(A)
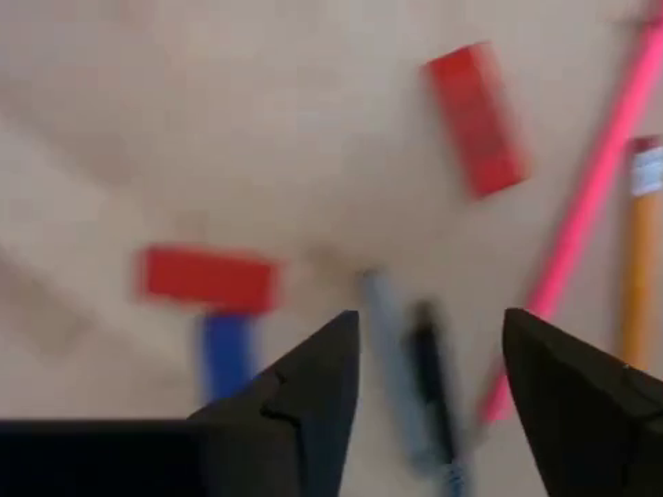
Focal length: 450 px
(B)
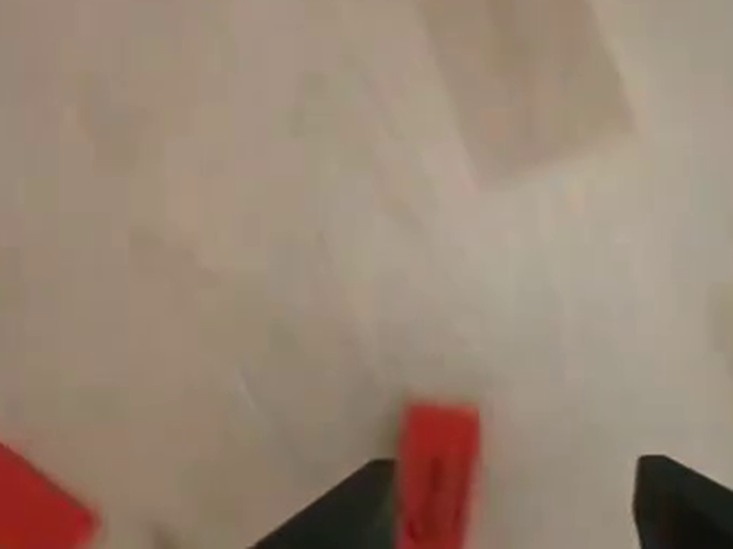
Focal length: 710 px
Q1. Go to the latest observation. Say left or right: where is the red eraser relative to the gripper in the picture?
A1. Left

